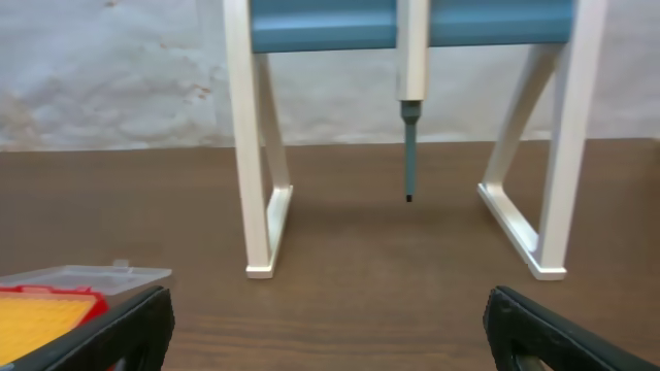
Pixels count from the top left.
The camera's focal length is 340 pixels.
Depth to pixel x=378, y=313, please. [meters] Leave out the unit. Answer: 0.300
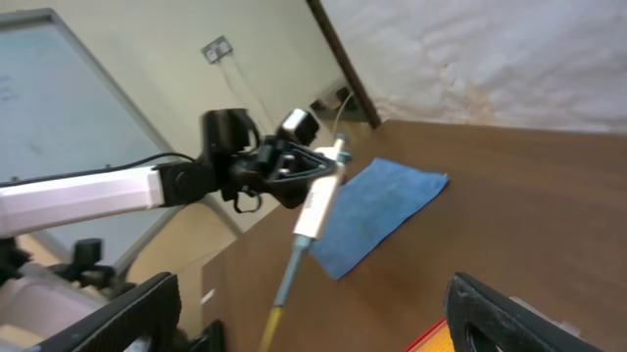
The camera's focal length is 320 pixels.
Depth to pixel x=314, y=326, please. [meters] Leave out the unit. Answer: 0.543
